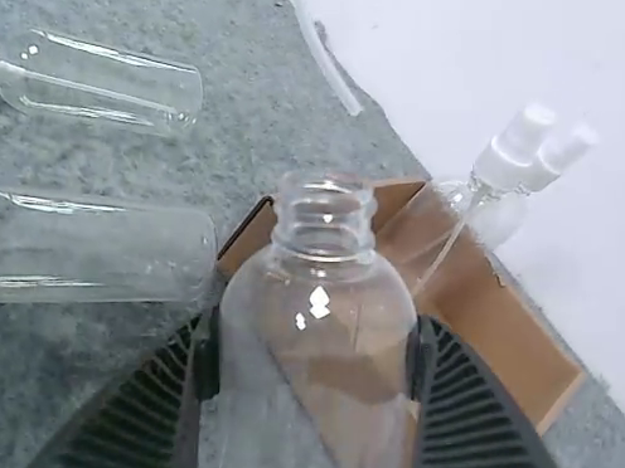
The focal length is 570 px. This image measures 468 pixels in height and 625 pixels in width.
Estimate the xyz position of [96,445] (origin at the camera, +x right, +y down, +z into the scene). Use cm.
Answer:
(-3.2, 3.1, 8.5)

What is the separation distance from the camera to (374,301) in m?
0.124

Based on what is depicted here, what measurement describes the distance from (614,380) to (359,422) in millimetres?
418

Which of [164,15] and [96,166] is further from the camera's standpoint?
[164,15]

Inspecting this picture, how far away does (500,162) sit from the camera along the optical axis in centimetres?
26.8

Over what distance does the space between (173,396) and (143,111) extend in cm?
27.1

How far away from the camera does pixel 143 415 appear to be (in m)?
0.093

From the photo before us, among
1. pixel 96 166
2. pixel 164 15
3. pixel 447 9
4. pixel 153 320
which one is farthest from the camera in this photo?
pixel 447 9

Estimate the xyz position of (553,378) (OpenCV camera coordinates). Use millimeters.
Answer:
(144, 86, 344)

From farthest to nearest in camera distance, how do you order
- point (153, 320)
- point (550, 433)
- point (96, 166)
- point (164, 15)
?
point (164, 15) > point (550, 433) > point (96, 166) > point (153, 320)

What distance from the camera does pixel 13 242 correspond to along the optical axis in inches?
9.17

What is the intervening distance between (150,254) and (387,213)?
0.173 meters

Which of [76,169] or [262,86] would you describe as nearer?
[76,169]

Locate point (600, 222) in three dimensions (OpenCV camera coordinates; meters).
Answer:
(0.231, -0.010, 0.457)

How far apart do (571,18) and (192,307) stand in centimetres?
38.4

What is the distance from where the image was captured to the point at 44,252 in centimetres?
23.9

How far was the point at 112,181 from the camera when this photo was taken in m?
0.287

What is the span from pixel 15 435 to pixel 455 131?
0.433 m

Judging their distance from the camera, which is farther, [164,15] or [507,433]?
[164,15]

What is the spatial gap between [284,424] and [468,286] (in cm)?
26.9

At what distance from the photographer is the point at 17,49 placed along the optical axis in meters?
0.309

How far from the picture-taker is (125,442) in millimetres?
87

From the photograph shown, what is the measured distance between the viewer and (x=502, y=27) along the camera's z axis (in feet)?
1.592
